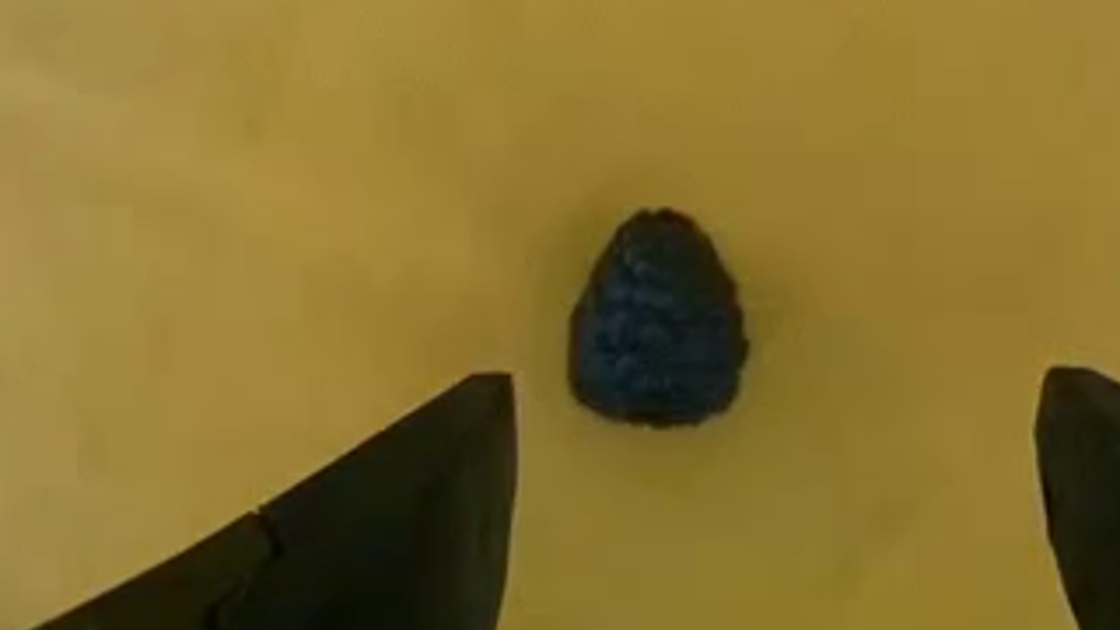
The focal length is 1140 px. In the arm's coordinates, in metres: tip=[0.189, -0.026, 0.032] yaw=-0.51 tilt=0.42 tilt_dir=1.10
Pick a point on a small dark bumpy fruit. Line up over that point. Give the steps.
Small dark bumpy fruit: at (656, 348)
Going straight down, the gripper lands at: (732, 401)
Gap right in the picture ≈ -0.010 m
Gap up in the picture ≈ 0.007 m
Picture right, in the arm's axes = (cos(yaw), sin(yaw)) = (cos(-0.51), sin(-0.51)) = (0.873, -0.488)
Picture up, in the arm's axes = (-sin(yaw), cos(yaw)) = (0.488, 0.873)
Move = gap right · picture right + gap up · picture up = -0.010 · (0.873, -0.488) + 0.007 · (0.488, 0.873) = (-0.005, 0.011) m
Target = tip + move = (0.189, -0.026) + (-0.005, 0.011) = (0.184, -0.015) m
Length of the move = √((-0.005)² + 0.011²) = 0.012 m
Lined up before the move (within 0.02 m)? 0.012 < 0.02, so yes
